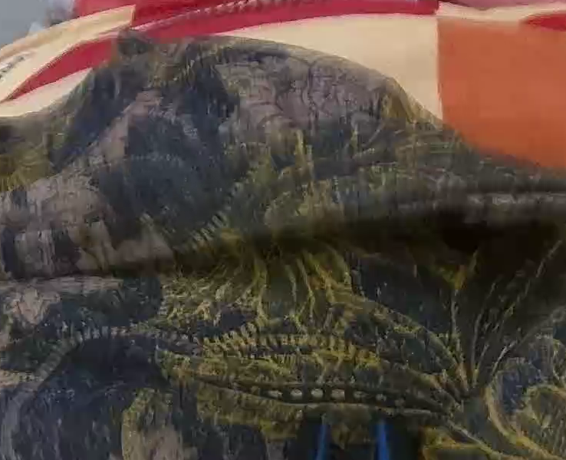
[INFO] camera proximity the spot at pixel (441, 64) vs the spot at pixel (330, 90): the spot at pixel (330, 90)
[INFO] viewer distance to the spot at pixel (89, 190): 173 mm
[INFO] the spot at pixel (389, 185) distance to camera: 137 mm
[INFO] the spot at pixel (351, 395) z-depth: 111 mm
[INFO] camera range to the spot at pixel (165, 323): 137 mm
